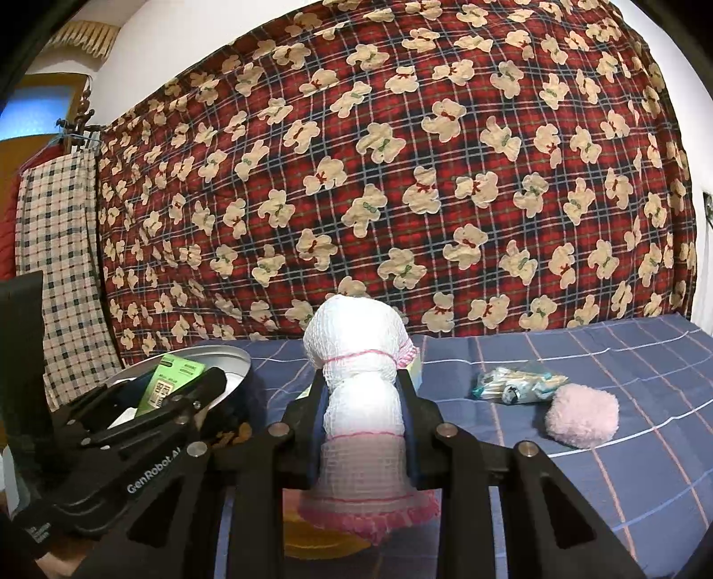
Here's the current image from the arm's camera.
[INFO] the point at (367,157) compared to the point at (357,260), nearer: point at (367,157)
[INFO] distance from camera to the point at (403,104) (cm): 34.4
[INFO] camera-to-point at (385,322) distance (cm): 11.6
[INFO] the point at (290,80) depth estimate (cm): 38.4
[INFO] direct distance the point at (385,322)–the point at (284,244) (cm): 39.5
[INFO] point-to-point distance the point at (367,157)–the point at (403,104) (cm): 11.3
